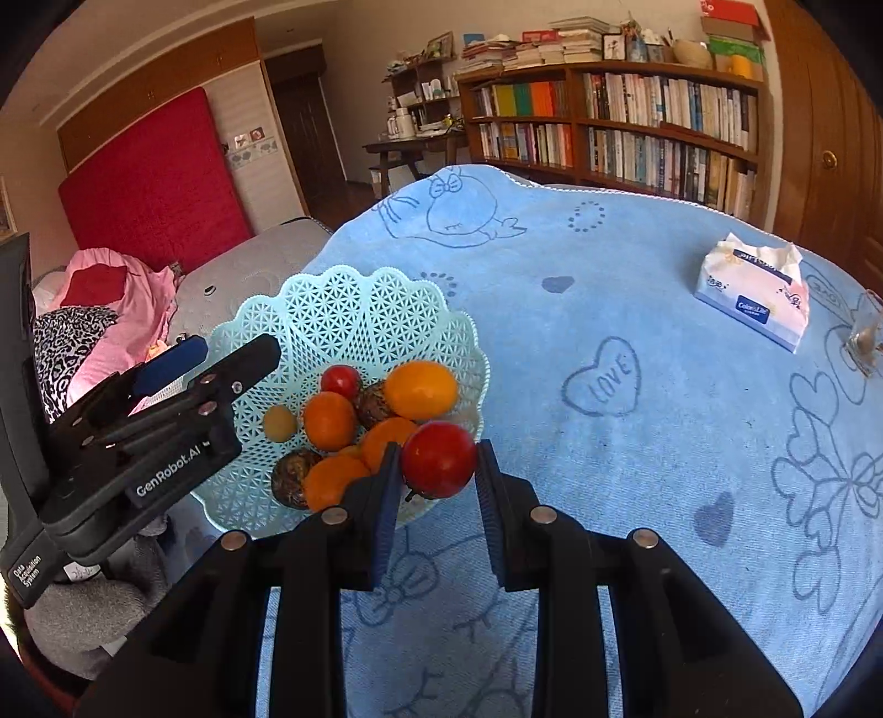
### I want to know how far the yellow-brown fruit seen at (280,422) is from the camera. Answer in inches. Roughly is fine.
8

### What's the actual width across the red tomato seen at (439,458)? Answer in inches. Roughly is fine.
1

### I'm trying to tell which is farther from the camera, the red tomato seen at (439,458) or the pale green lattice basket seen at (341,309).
pale green lattice basket

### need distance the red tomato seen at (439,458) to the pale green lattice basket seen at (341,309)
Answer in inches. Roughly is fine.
8

